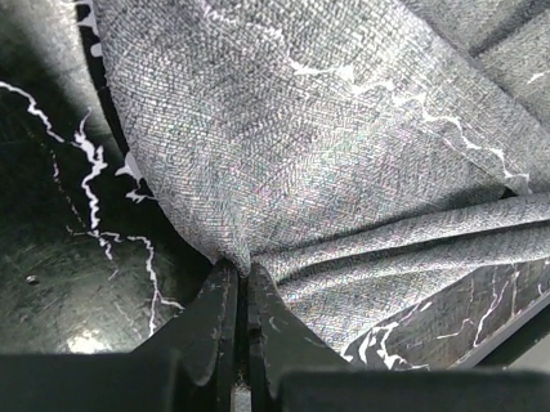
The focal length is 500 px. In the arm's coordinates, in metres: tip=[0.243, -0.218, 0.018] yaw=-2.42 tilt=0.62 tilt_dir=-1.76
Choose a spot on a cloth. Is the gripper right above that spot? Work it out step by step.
Cloth: pixel (344, 72)
Going straight down, the gripper lands at: (233, 260)
Offset right in the picture ≈ 0.030 m
Offset up in the picture ≈ 0.056 m
Picture right, in the arm's axes = (cos(yaw), sin(yaw)) = (cos(-2.42), sin(-2.42)) = (-0.751, -0.661)
Picture up, in the arm's axes = (-sin(yaw), cos(yaw)) = (0.661, -0.751)
Move = offset right × picture right + offset up × picture up = 0.030 × (-0.751, -0.661) + 0.056 × (0.661, -0.751) = (0.014, -0.062) m
Goal = tip + move = (0.243, -0.218) + (0.014, -0.062) = (0.257, -0.280) m
Length of the move = √(0.014² + (-0.062)²) = 0.064 m
Lined up (within 0.02 m)? 0.064 ≥ 0.02, so no
